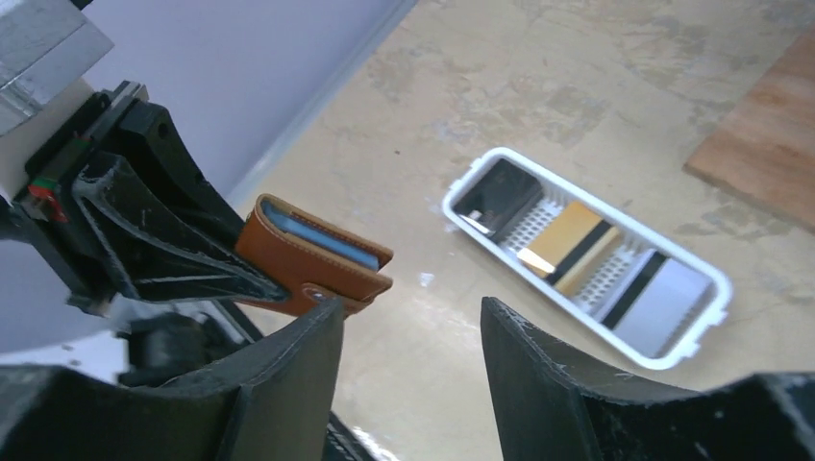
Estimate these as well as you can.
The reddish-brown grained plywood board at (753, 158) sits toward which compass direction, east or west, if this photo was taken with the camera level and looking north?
east

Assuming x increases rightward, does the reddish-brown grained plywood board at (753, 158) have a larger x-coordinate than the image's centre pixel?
yes

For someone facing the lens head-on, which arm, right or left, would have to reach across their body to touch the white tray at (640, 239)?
right

